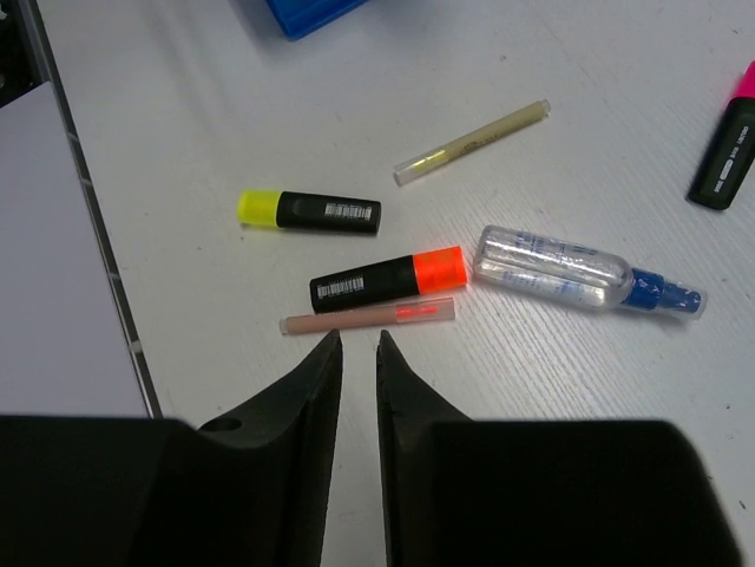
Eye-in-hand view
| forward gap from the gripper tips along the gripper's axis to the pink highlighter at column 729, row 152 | 17cm |
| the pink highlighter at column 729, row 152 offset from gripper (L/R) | 23cm to the right |
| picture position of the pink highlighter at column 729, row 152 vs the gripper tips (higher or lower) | higher |
